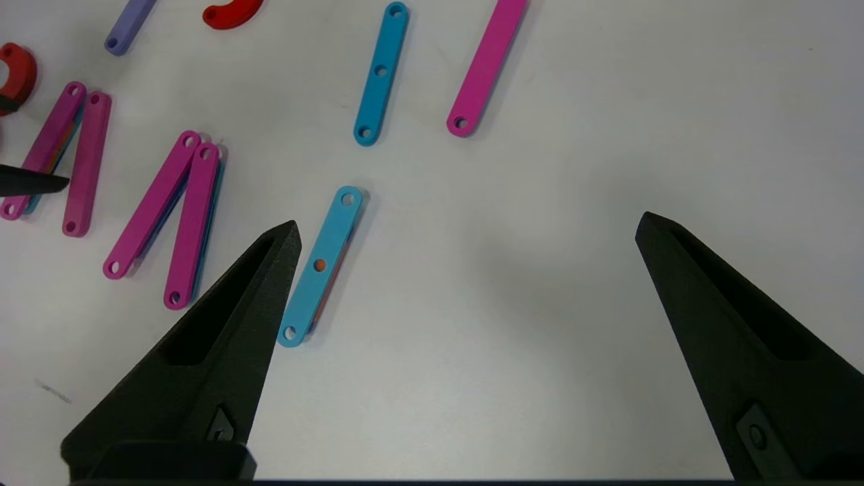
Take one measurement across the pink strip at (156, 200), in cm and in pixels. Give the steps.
Actual size: about 12.8 cm
Edge pixels: (110, 278), (196, 133)
Size in pixels = sqrt((196 - 110)^2 + (278 - 133)^2) = 169 px
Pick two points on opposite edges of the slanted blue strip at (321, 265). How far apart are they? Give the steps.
Actual size: about 11.8 cm
Edge pixels: (286, 346), (355, 187)
Size in pixels = sqrt((355 - 286)^2 + (346 - 187)^2) = 173 px
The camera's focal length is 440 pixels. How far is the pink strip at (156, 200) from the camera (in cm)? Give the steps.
Depth = focal length * actual size / size in pixels = 440 * 12.8 / 169 = 33.3 cm
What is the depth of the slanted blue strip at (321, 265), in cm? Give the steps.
Depth = focal length * actual size / size in pixels = 440 * 11.8 / 173 = 30.0 cm
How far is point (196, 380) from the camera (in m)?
0.077
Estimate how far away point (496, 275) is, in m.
0.294
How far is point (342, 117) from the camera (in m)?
0.337
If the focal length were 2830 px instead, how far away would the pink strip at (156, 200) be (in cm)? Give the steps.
Depth = focal length * actual size / size in pixels = 2830 * 12.8 / 169 = 214.3 cm
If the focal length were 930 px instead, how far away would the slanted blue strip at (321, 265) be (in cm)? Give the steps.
Depth = focal length * actual size / size in pixels = 930 * 11.8 / 173 = 63.4 cm
